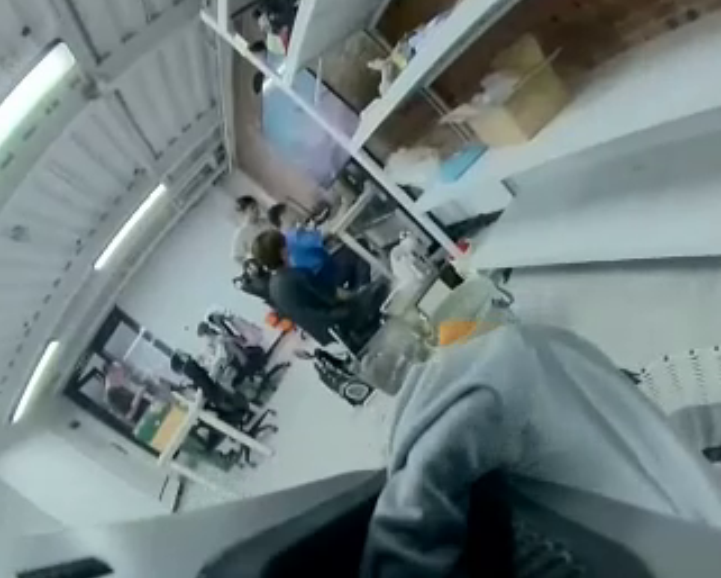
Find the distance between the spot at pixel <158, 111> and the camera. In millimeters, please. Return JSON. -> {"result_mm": 3187}
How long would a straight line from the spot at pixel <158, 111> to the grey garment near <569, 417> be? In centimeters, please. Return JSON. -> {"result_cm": 421.7}
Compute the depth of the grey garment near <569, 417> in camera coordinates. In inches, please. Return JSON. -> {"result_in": 3.3}
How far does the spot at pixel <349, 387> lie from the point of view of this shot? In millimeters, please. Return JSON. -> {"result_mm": 1944}
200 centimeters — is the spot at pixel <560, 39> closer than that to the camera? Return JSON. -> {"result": true}
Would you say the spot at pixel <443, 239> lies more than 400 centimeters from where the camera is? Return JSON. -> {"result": false}
